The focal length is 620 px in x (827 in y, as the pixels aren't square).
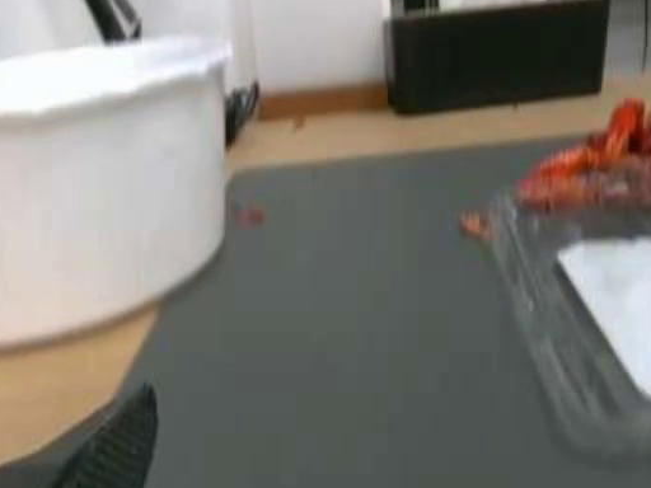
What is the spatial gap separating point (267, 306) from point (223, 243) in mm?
95

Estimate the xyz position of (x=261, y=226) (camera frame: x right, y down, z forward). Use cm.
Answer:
(-4.4, -0.8, 43.6)

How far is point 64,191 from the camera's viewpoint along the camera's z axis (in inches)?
11.72

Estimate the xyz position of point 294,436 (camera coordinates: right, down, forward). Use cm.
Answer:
(-1.2, 5.6, 23.5)

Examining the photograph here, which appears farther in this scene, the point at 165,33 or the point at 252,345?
the point at 165,33

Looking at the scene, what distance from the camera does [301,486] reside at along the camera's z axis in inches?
8.28

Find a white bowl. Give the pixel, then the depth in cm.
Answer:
(20, 187), 29.0 cm

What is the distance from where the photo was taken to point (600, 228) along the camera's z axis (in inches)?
13.55

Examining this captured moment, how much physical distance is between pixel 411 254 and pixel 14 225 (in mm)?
207

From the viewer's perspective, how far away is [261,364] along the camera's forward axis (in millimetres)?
282

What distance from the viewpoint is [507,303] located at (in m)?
0.298

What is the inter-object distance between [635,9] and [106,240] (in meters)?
2.833

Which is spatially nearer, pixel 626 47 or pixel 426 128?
pixel 426 128

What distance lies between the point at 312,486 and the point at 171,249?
0.556 ft

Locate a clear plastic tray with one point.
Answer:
[624, 339]

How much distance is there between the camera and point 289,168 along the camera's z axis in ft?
1.826

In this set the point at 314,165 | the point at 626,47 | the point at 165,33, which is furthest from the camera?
the point at 626,47

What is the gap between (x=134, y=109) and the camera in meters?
0.303

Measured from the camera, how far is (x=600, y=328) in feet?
0.860
